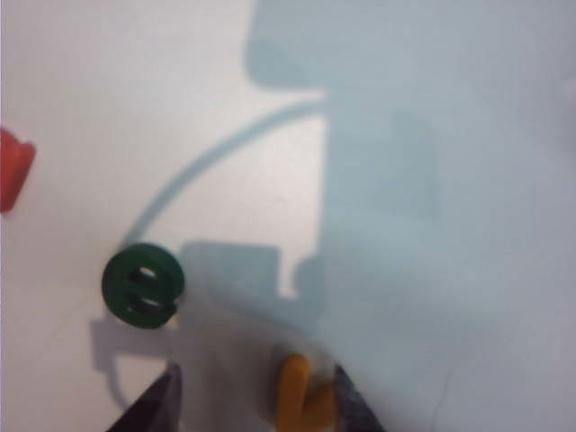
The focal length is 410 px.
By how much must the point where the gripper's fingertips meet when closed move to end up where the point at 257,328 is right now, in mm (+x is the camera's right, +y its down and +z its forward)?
(-1, -4, 22)

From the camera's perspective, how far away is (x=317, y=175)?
0.10 metres

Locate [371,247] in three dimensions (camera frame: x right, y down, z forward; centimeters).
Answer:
(2.0, 0.9, 10.7)

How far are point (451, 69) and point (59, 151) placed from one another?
10.5cm

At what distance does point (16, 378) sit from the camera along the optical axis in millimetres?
138

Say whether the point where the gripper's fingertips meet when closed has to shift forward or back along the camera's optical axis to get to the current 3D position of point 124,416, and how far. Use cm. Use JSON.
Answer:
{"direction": "back", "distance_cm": 1.8}

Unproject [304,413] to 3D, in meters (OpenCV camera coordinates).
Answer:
(0.003, 0.056, 0.116)

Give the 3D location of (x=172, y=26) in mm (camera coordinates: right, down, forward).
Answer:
(-30, -47, 102)

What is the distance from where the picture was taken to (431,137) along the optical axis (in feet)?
0.32

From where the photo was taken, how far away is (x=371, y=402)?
0.386 feet

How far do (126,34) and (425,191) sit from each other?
85mm

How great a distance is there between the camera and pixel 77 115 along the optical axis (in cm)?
11.2

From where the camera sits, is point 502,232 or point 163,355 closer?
point 502,232

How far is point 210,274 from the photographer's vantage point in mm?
116

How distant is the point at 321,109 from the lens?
10.1 centimetres

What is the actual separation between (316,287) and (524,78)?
7.1 centimetres

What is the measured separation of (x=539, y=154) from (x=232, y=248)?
0.261 feet

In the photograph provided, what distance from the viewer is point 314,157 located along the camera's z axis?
104 millimetres

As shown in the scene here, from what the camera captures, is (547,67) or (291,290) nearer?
(547,67)

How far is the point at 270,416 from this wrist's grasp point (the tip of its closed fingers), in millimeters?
37

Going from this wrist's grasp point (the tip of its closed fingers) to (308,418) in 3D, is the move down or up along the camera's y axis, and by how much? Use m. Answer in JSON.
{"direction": "down", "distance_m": 0.020}

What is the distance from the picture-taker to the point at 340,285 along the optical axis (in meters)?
0.11

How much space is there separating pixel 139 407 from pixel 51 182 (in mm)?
72

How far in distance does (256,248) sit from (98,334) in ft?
0.20

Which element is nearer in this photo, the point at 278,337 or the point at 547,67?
the point at 547,67
